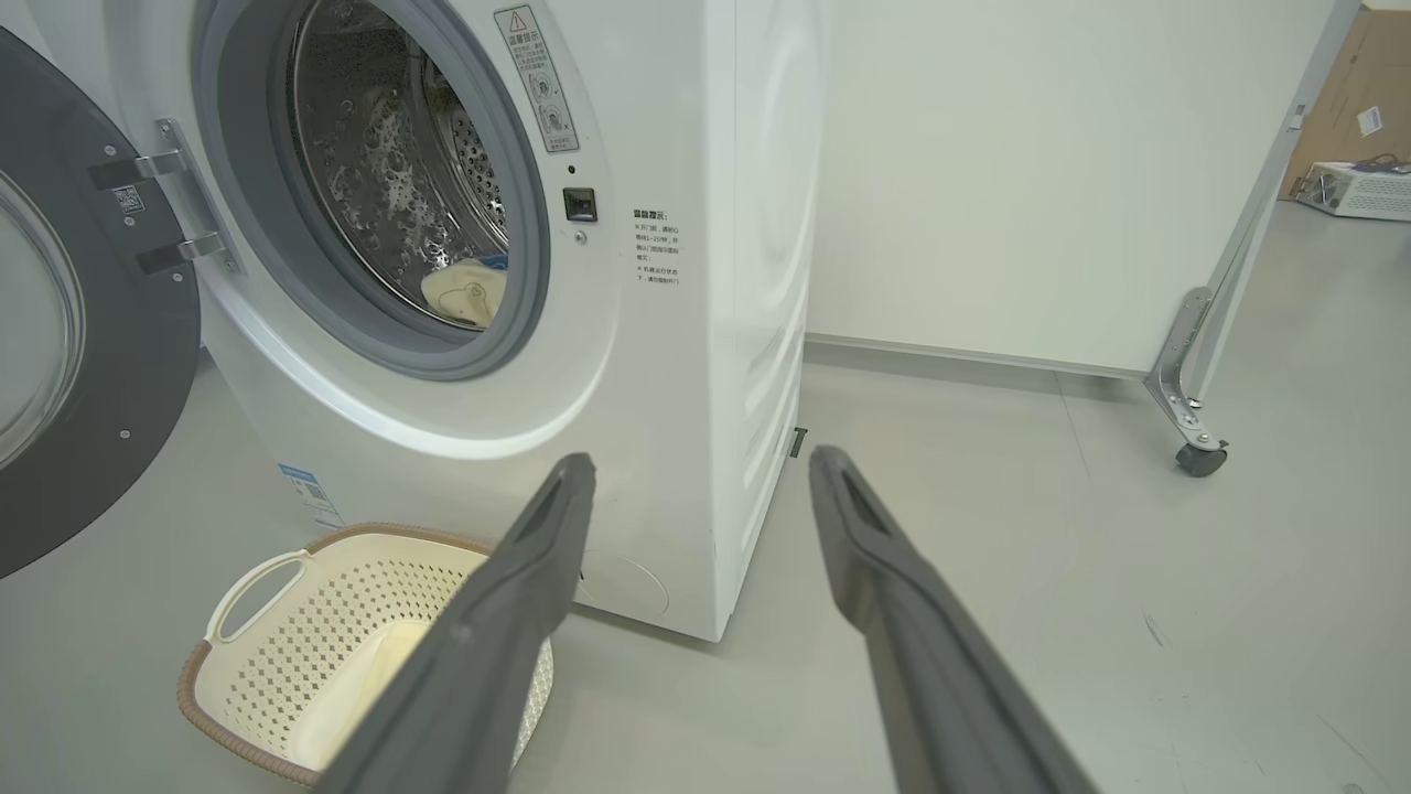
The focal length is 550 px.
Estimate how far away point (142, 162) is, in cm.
43.0
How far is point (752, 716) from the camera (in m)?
0.532
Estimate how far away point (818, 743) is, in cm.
50.8
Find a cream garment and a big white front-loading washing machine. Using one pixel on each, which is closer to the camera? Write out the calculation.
Cream garment: at (463, 288), depth ≈ 57.3 cm
Big white front-loading washing machine: at (492, 354), depth ≈ 45.9 cm
Comparison: 45.9 < 57.3
Answer: big white front-loading washing machine
